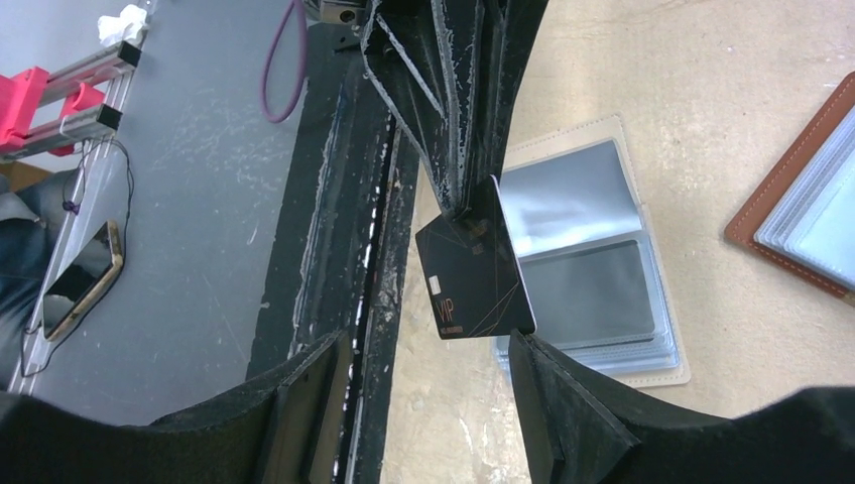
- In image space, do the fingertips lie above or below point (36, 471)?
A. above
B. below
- A
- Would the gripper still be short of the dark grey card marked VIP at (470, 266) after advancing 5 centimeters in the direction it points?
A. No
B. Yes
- A
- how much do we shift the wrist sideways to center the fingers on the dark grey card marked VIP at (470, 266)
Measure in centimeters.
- right by 1.6 centimeters
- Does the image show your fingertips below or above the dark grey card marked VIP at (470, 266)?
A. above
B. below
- B
